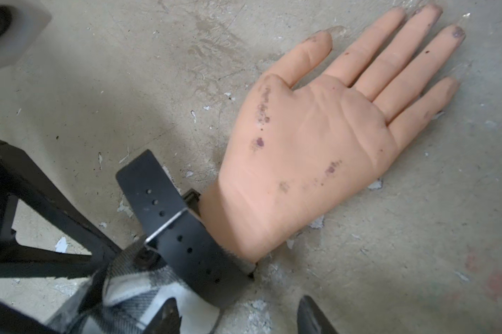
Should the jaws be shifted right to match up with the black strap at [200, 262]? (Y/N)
N

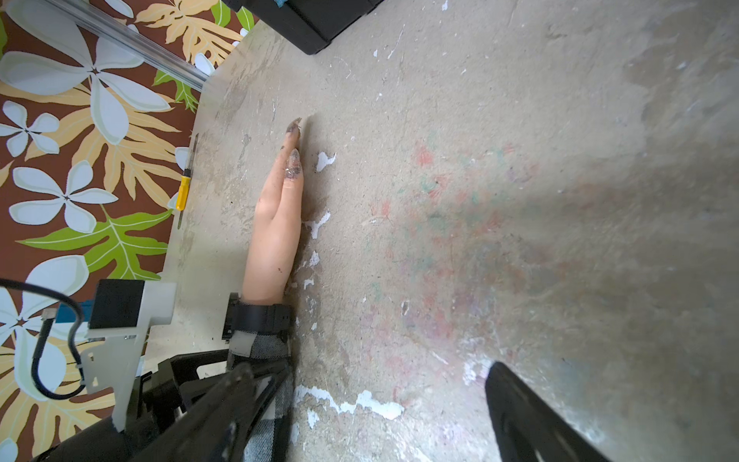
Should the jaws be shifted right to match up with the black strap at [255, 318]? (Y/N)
N

